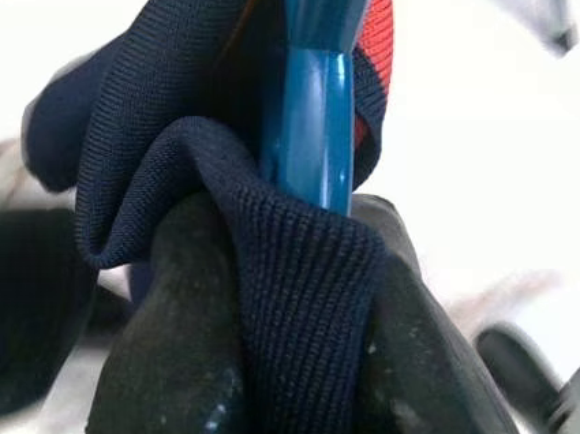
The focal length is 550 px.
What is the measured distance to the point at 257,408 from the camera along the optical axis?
5.8 cm

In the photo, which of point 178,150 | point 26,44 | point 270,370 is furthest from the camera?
point 26,44

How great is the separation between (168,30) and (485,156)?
0.728 m

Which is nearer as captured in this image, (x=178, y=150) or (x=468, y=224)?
(x=178, y=150)

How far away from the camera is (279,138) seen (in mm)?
69

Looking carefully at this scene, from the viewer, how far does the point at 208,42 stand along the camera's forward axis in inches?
3.15

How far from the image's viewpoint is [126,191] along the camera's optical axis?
0.308 ft

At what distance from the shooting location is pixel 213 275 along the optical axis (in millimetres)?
64

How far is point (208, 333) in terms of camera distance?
5.7cm

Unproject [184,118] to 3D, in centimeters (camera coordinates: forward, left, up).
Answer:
(7.8, 1.5, 1.4)

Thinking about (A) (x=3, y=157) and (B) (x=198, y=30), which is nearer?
(B) (x=198, y=30)

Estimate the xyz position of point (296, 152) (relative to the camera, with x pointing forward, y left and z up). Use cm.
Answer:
(6.7, -0.1, 0.8)

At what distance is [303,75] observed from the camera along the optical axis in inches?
2.59

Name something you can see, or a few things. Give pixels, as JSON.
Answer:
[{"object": "hanger", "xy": [321, 96]}]

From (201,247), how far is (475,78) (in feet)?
2.582

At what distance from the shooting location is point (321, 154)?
0.220ft

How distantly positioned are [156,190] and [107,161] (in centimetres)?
1.2
